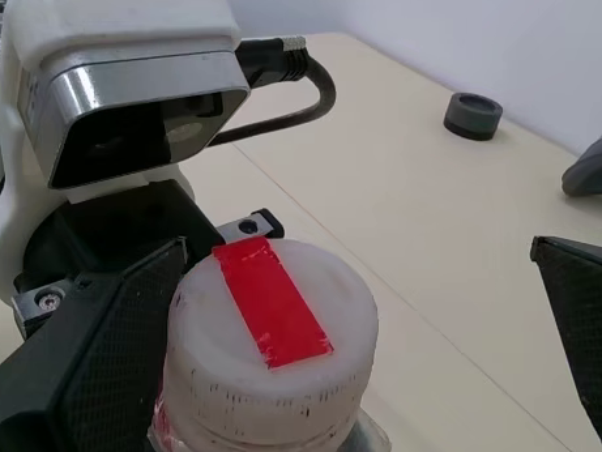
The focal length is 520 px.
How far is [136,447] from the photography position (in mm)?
77

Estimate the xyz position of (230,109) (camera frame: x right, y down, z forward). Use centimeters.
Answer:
(-1.6, -2.6, 11.6)

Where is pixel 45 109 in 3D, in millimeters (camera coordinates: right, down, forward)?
(-49, -22, 97)

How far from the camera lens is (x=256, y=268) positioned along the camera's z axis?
103 mm

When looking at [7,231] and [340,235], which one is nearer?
[7,231]

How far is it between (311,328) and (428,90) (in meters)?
0.683

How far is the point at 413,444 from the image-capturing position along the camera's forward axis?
27.0 centimetres

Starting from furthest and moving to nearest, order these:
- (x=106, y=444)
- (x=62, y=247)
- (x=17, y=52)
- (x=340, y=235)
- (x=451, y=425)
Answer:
1. (x=340, y=235)
2. (x=451, y=425)
3. (x=62, y=247)
4. (x=17, y=52)
5. (x=106, y=444)

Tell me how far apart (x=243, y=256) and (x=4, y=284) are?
0.093 metres

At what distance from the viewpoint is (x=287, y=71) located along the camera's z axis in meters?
0.142

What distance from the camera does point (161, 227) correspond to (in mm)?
144

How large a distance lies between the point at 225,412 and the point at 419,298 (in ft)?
0.962

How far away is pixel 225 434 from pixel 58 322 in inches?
1.46

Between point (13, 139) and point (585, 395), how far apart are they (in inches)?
5.00

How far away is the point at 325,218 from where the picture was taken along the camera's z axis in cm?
42.7

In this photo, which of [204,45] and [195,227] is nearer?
[204,45]

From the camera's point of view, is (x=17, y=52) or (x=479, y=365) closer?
(x=17, y=52)

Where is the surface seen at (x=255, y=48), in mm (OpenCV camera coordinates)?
(-12, -45, 130)

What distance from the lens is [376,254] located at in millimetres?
399

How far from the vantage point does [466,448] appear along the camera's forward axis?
10.77 inches

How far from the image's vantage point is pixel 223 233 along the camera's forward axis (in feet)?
0.499

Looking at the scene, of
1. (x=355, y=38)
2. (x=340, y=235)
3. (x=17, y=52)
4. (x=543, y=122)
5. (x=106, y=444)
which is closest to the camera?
(x=106, y=444)
